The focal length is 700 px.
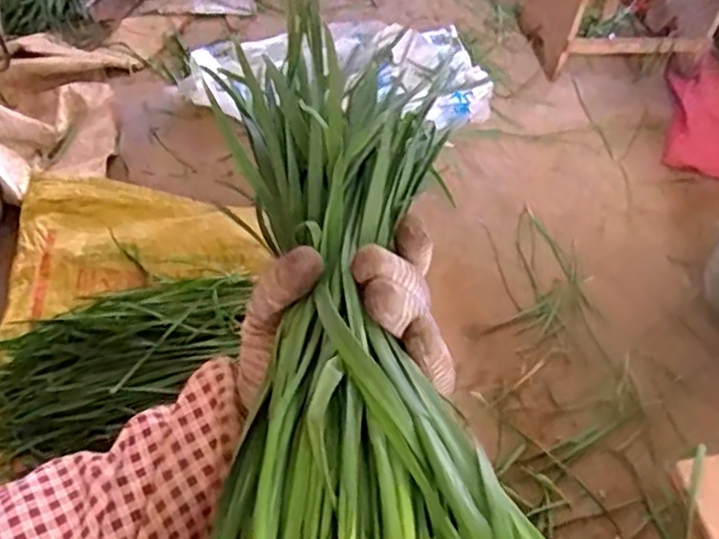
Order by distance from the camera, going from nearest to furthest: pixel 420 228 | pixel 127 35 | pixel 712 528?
1. pixel 420 228
2. pixel 712 528
3. pixel 127 35

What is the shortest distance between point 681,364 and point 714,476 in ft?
1.919

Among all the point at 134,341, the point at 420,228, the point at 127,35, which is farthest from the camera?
the point at 127,35

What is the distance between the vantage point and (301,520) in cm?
24.5

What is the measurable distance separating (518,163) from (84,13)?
106.5 centimetres

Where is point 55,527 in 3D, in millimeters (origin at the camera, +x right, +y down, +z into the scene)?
(-134, 114, 300)

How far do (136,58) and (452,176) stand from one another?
76.5cm

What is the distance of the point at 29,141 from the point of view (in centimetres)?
123.4

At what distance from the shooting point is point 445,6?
76.60 inches

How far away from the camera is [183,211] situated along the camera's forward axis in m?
1.174

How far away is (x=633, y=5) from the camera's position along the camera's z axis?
6.338 ft

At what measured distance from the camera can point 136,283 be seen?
1.080 metres

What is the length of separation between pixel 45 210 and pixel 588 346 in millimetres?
893

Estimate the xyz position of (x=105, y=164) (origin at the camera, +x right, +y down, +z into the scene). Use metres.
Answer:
(-0.466, -0.192, 1.251)

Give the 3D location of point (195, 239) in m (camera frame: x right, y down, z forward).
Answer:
(-0.279, -0.051, 1.164)

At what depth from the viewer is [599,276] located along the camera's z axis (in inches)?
48.42

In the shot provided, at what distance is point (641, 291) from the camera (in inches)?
48.07

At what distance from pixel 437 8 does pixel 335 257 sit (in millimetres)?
1767

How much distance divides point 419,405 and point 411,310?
0.177 feet

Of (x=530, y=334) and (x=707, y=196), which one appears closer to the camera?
(x=530, y=334)

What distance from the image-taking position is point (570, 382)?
1066 mm

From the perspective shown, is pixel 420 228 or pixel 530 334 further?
pixel 530 334

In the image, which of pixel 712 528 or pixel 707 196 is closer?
pixel 712 528
